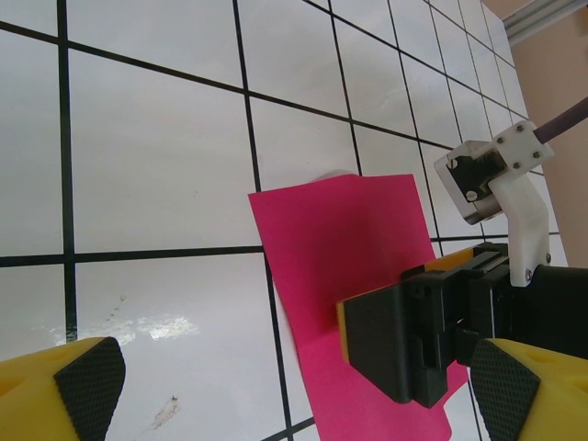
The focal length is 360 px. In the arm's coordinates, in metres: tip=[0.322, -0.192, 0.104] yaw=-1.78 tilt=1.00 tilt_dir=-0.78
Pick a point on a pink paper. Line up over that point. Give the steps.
Pink paper: at (342, 236)
Spot straight below the gripper: (160, 350)
Offset right in the image: about 0.119 m
Offset up in the image: about 0.075 m
Image right, in the arm's axes = (cos(yaw), sin(yaw)) = (cos(-1.78), sin(-1.78)) = (-0.208, -0.978)
Image up, in the arm's axes = (-sin(yaw), cos(yaw)) = (0.978, -0.208)
Move = offset right * image right + offset up * image up = 0.119 * (-0.208, -0.978) + 0.075 * (0.978, -0.208) = (0.049, -0.132) m
Target = tip + move = (0.322, -0.192) + (0.049, -0.132) = (0.371, -0.324) m
Distance to move = sqrt(0.049^2 + (-0.132)^2) = 0.141 m
Lined up already (within 0.02 m)? 0.141 >= 0.02, so no
